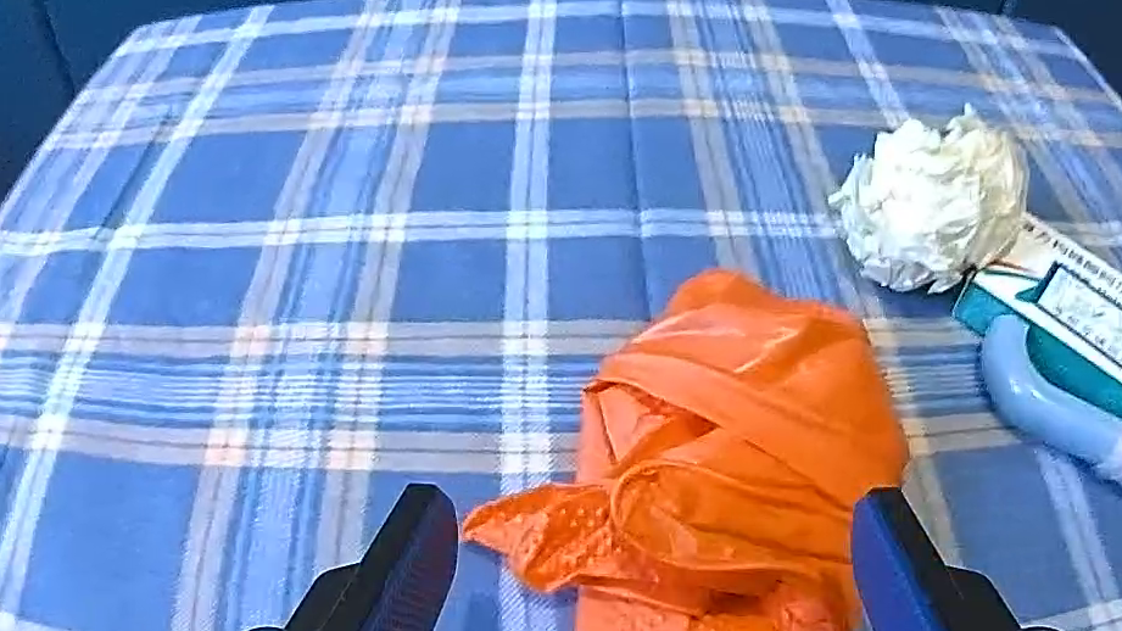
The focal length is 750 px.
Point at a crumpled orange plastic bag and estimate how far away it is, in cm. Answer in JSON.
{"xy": [740, 444], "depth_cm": 15.4}
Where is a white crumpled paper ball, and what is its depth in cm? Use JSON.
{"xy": [935, 199], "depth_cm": 20.7}
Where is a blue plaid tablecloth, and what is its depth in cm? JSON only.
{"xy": [251, 262], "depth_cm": 22.5}
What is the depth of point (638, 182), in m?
0.26
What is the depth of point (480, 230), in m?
0.24
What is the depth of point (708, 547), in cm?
14.5
